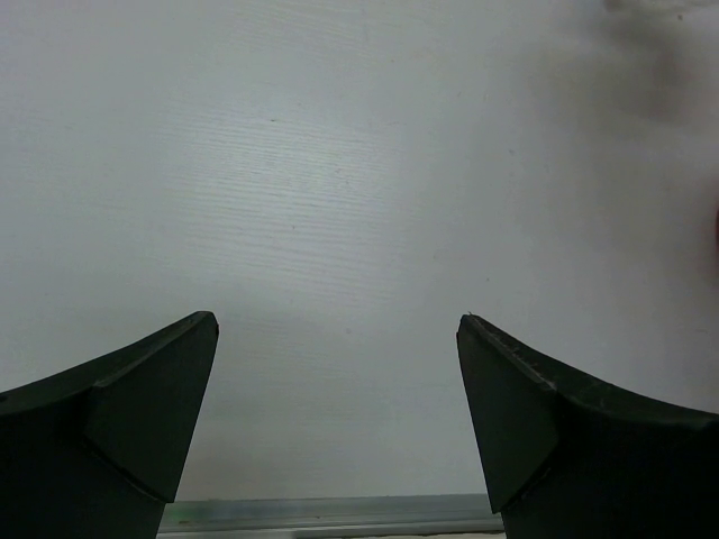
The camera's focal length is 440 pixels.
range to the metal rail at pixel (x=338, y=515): 35.3 cm.
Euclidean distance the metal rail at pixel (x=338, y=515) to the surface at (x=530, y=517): 30.4 cm.
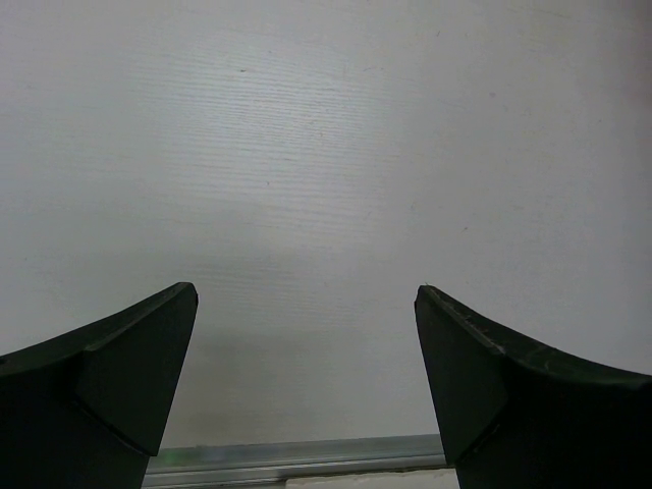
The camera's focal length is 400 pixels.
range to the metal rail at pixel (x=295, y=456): 33.6 cm.
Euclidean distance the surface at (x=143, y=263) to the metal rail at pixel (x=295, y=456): 20.3 cm.
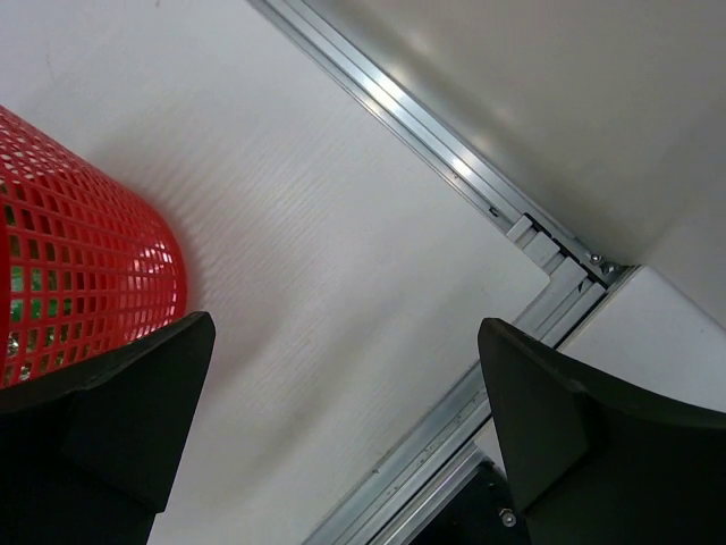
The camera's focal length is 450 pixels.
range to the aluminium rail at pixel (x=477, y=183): 36.0 cm.
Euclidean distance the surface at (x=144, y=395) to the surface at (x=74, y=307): 9.7 cm.
